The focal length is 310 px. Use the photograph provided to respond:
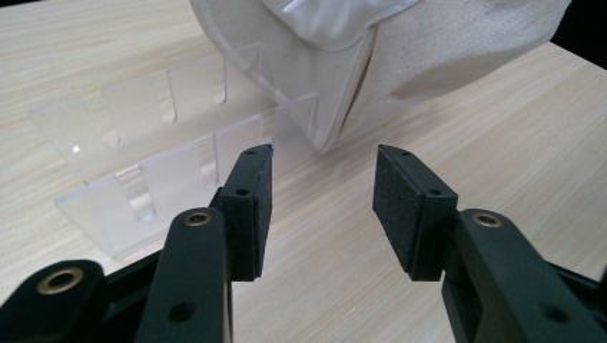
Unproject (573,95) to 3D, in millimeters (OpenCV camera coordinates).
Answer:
(294, -82, 333)

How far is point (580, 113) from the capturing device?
312mm

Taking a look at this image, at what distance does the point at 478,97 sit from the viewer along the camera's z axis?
31.3cm

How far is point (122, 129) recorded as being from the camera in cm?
19.5

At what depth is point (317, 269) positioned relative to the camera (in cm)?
19.2

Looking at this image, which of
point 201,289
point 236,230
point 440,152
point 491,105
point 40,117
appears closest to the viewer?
point 201,289

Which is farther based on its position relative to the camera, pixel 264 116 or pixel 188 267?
pixel 264 116

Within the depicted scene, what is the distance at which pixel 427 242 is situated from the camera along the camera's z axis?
0.271 ft

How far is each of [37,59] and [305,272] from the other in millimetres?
312

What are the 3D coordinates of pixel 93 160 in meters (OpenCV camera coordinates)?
(-0.134, -0.007, 0.199)

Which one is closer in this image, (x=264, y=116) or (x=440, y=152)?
(x=264, y=116)

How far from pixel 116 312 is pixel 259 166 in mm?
52

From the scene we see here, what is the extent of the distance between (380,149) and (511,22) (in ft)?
0.332

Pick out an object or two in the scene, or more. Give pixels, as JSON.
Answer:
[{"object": "clear rack", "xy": [153, 152]}]

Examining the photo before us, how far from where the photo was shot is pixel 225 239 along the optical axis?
6.9 centimetres

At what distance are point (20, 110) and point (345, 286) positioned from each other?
0.932 feet

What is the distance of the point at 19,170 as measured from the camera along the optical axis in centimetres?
21.4

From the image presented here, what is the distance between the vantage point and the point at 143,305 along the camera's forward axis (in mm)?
65
